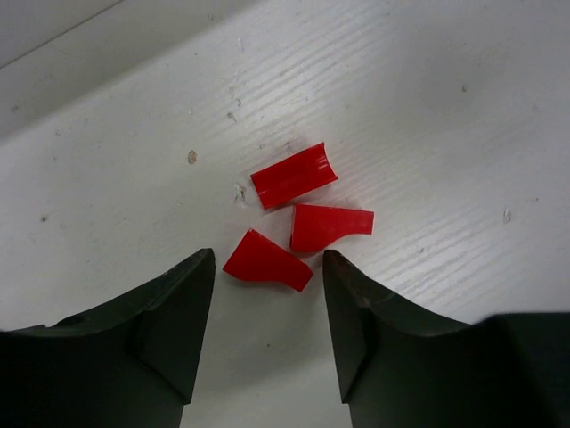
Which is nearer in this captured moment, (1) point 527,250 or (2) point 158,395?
(2) point 158,395

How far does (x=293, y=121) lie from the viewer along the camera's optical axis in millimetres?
152

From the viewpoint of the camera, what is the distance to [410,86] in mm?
153

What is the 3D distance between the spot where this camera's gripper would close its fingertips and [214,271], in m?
0.026

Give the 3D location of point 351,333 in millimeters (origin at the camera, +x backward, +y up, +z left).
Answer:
(-98, -32, -18)

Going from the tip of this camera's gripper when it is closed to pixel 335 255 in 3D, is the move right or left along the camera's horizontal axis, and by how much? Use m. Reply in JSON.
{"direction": "right", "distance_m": 0.024}

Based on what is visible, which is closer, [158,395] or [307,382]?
[158,395]

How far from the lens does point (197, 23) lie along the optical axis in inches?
5.81

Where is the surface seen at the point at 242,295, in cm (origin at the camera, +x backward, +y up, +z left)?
(-15.5, -3.4, 2.0)

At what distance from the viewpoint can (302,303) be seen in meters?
0.156

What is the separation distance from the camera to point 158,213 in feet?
0.497

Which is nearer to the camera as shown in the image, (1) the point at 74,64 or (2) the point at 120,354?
(2) the point at 120,354

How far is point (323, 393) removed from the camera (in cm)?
15.9

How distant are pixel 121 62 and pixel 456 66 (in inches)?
5.74

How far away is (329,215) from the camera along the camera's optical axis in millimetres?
141

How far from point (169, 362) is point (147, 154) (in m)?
0.092

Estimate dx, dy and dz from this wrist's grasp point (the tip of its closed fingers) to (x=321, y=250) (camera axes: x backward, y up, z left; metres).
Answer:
(-0.005, 0.003, -0.021)

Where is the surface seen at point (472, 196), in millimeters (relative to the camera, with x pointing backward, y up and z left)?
(-156, 10, -84)

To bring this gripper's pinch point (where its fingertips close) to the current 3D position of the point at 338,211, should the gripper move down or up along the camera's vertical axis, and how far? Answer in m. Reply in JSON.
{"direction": "up", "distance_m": 0.019}

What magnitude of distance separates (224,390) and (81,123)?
0.133 m

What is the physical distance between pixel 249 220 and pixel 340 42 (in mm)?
87

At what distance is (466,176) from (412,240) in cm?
3.7

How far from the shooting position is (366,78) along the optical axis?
0.152 m

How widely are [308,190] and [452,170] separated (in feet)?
0.222

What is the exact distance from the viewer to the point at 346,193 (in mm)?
154
